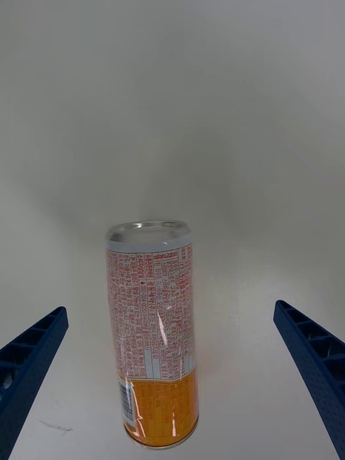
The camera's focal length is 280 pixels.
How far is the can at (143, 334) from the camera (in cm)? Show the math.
Actual span ≈ 4.7 cm
Opposite edges: (113, 336), (193, 333)
Apparent span = √((193 − 113)² + (336 − 333)²) = 80 px
Depth = focal length × actual span / apparent span = 280 × 4.7 / 80 = 16.4 cm
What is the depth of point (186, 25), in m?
0.168
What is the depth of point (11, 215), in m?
0.213
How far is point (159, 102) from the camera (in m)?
0.179
